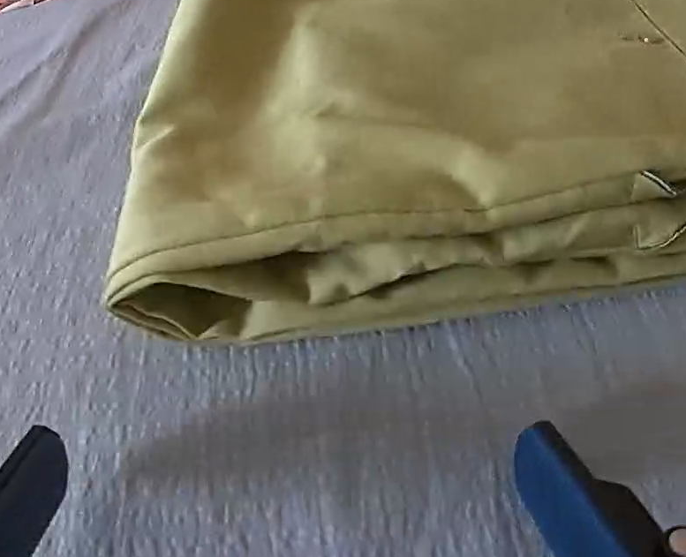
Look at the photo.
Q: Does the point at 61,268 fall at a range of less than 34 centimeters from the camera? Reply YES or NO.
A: YES
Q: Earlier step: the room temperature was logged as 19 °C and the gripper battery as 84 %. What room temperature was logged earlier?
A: The room temperature was logged as 19 °C.
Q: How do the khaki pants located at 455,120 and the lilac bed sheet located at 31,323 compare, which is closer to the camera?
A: lilac bed sheet
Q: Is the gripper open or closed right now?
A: The gripper is open, with its two fingers wide apart.
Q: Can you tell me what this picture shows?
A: A yellowish-green garment lies on a greyish-lilac textured fabric, with the two tips of a gripper visible at the bottom.
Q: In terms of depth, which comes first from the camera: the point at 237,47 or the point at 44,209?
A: point at 44,209
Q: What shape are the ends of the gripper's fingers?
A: Narrow with rounded tips
